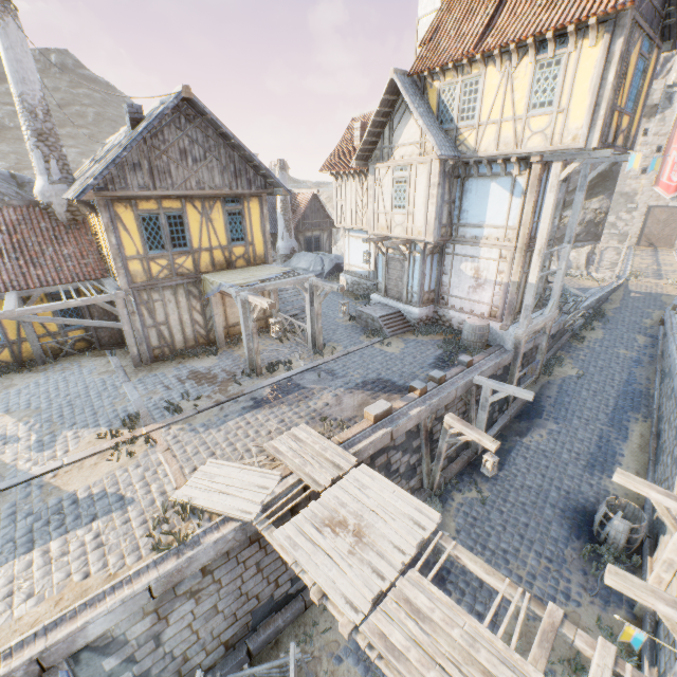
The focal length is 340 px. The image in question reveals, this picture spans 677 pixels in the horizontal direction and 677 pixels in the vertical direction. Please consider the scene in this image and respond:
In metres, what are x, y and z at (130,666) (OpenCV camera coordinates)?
(-3.58, 5.66, 5.83)

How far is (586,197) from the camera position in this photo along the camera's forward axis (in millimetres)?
38469

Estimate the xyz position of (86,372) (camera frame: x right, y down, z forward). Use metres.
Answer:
(-9.22, 1.26, 12.38)

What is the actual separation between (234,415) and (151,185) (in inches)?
313

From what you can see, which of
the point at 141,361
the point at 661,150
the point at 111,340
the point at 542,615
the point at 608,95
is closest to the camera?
the point at 542,615

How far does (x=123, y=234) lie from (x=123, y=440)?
6692 mm

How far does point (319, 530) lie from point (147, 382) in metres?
8.56

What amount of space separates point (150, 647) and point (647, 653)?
984 cm

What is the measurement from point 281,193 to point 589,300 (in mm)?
17748

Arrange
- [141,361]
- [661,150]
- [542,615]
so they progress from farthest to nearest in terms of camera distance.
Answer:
1. [661,150]
2. [141,361]
3. [542,615]

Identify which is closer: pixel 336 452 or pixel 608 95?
pixel 336 452

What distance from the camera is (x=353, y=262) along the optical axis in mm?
21078

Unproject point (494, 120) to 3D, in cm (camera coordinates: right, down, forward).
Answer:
(520, -728, 1128)

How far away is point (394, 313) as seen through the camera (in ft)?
51.8

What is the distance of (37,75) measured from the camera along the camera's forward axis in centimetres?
1229

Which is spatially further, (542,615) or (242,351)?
(242,351)

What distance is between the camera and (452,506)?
35.2 feet

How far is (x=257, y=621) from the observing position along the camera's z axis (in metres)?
7.43

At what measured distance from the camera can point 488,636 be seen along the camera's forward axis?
15.3 ft

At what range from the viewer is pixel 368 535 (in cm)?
603

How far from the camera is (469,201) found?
1329 cm

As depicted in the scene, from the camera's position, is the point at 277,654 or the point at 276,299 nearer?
the point at 277,654

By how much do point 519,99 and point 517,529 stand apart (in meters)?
13.1
